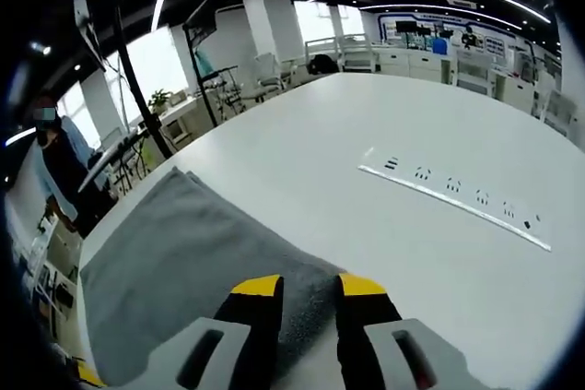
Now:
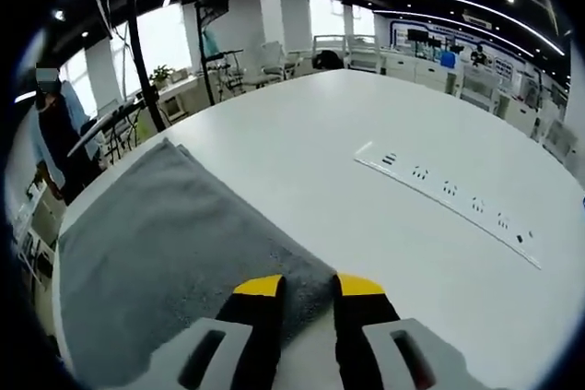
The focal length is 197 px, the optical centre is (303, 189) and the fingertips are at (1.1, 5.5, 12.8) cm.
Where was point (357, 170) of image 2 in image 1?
[361, 178]
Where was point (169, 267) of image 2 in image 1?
[193, 292]
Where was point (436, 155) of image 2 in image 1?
[436, 151]
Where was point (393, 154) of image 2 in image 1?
[395, 158]
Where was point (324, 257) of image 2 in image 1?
[338, 264]
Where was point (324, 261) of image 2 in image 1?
[338, 266]
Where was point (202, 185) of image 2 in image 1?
[217, 212]
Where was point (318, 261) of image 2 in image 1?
[331, 266]
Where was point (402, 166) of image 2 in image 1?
[404, 169]
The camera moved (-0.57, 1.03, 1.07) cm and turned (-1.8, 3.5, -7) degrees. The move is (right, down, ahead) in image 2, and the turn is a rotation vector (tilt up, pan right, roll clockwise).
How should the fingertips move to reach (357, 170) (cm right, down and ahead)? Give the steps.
Match in image 1: (361, 178)
Lens distortion: small
Corrected for the turn = (361, 178) rotated by (1.8, -3.5, 7) degrees = (350, 178)
Parallax in y = 178 − 170 = 8 px, too small to triangulate
Depth by eye ≈ 21.8 cm
Right of the camera ≈ 6.2 cm
Down from the camera ≈ -2.3 cm
Offset = (right, down, depth) − fingertips = (6.2, -2.3, 21.8) − (1.1, 5.5, 12.8) = (5.1, -7.8, 9.0) cm
Between the fingers? no
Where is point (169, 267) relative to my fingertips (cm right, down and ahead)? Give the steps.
Match in image 1: (193, 292)
Lens distortion: too large to triangulate
Depth by eye ≈ 13.5 cm
Right of the camera ≈ -12.0 cm
Down from the camera ≈ 7.0 cm
Offset = (right, down, depth) − fingertips = (-12.0, 7.0, 13.5) − (1.1, 5.5, 12.8) = (-13.1, 1.5, 0.7) cm
Between the fingers? no
